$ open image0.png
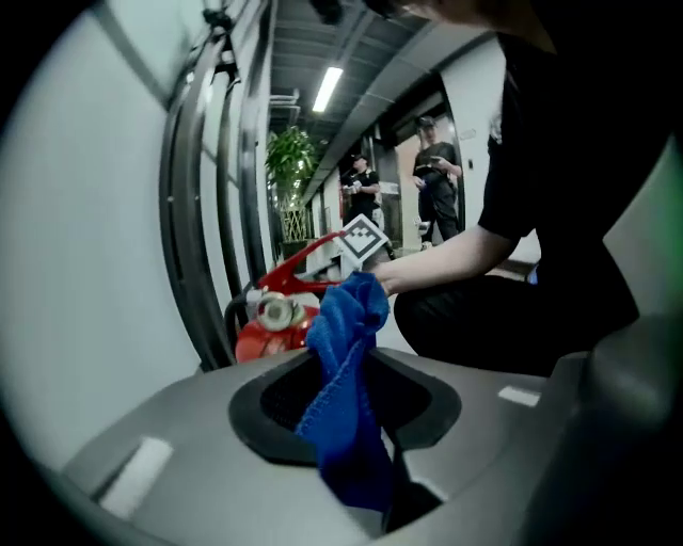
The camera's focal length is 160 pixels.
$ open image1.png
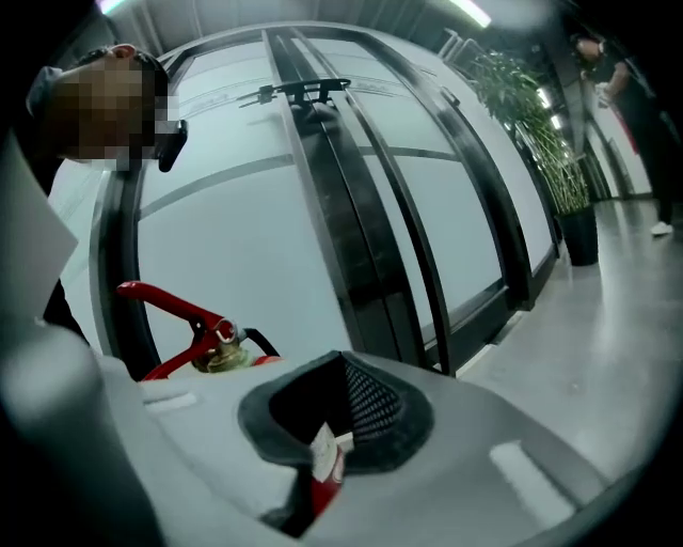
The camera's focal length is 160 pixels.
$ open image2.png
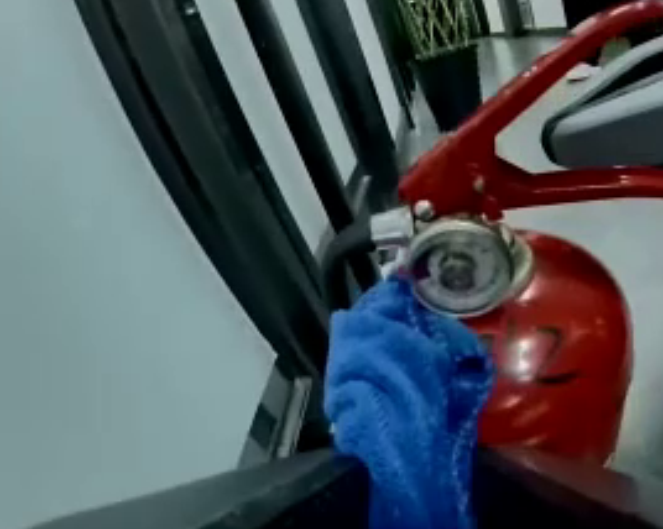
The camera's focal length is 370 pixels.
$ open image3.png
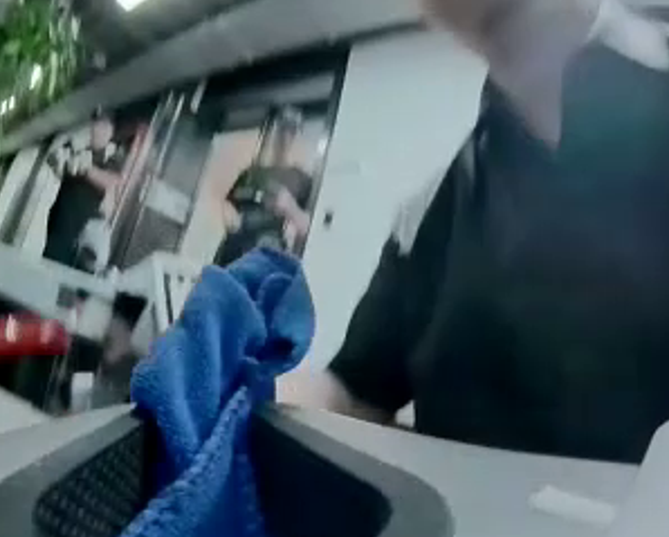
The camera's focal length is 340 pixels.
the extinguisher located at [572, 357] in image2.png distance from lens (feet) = 0.3
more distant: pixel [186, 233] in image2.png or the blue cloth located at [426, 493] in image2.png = pixel [186, 233] in image2.png
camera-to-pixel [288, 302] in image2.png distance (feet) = 1.3
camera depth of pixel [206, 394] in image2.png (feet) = 1.1
